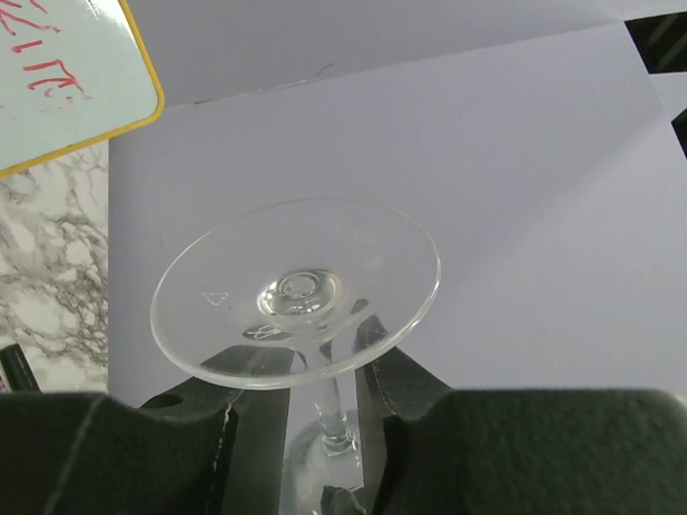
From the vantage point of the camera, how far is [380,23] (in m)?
0.696

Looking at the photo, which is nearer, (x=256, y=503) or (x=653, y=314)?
(x=256, y=503)

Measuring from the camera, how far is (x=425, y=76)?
77.5 cm

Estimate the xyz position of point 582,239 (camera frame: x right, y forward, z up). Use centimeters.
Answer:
(36.3, 65.7, 2.7)

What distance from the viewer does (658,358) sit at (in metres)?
0.597

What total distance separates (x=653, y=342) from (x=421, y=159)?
0.434 m

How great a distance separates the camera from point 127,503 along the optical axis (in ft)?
0.138

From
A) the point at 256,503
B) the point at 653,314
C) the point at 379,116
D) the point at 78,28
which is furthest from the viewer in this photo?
the point at 379,116

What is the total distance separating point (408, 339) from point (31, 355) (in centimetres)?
49.7

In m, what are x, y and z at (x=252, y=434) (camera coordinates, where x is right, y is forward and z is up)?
(-0.017, 0.081, -0.033)

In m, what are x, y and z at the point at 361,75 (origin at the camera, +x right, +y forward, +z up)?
(0.032, 0.793, 0.331)

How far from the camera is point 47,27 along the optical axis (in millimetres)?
369

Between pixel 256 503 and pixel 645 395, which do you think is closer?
pixel 645 395

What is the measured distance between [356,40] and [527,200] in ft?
1.254

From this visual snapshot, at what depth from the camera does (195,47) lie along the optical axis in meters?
0.688

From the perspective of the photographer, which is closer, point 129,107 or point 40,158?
point 40,158

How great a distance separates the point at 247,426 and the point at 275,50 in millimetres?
747

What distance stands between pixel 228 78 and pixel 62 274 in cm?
42.3

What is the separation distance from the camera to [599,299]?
631 mm

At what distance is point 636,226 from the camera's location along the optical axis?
0.652m

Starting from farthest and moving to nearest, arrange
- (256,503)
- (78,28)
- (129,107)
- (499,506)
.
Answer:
(129,107)
(78,28)
(256,503)
(499,506)

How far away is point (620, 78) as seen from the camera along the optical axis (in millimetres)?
726

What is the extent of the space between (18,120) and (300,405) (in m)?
0.491
